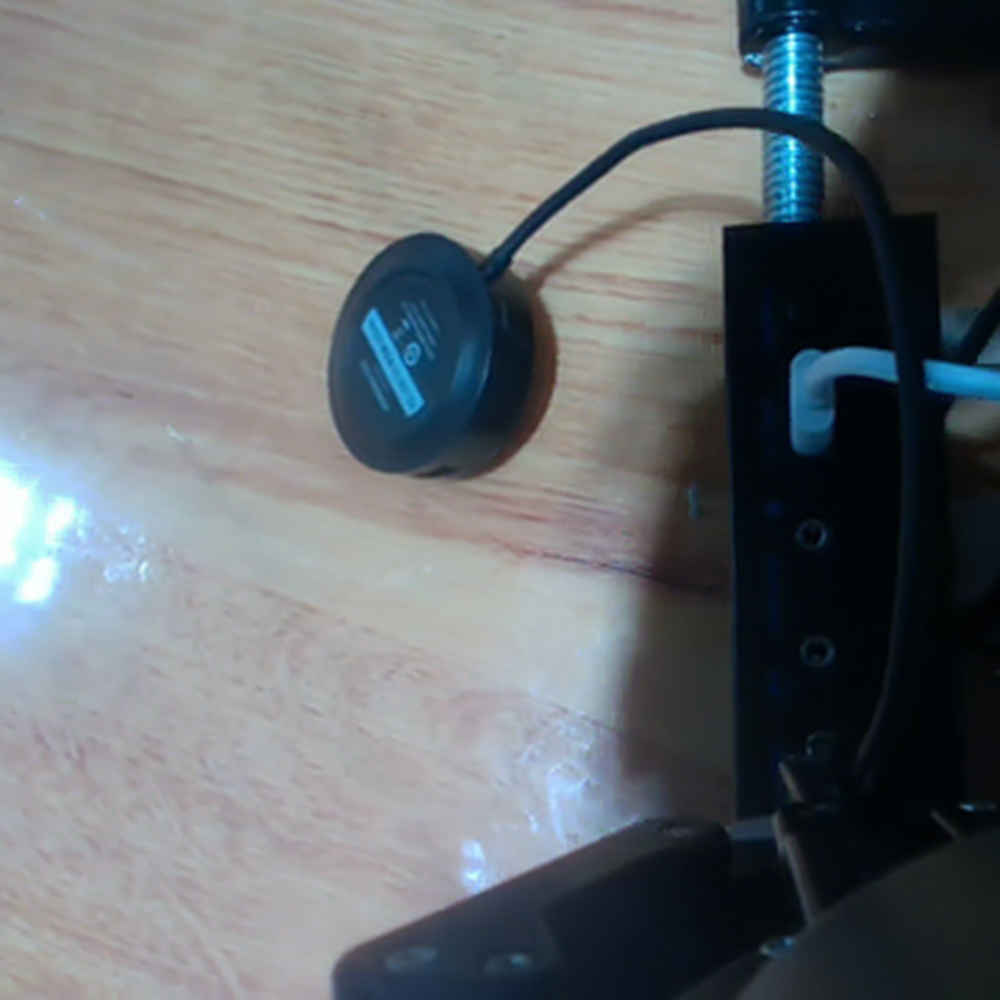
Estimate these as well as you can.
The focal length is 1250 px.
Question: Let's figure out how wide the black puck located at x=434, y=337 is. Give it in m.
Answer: 0.052m wide.

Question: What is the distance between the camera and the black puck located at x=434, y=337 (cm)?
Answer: The camera is 30.4cm from the black puck located at x=434, y=337.

